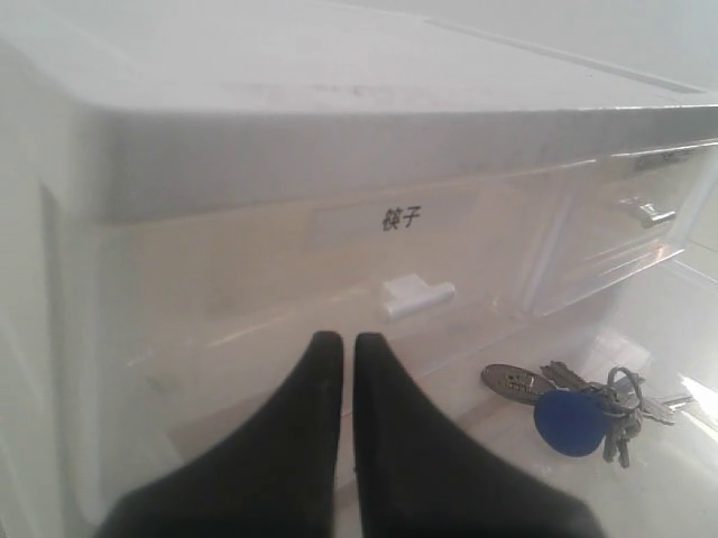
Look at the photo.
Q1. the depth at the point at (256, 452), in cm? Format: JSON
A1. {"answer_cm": 6.9}

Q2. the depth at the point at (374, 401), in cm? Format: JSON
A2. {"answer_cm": 8.4}

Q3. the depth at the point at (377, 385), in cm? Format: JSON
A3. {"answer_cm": 8.9}

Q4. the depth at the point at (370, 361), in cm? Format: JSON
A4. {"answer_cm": 9.8}

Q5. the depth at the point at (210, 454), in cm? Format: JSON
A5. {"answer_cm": 6.8}

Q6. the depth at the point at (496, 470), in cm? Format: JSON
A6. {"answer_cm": 6.2}

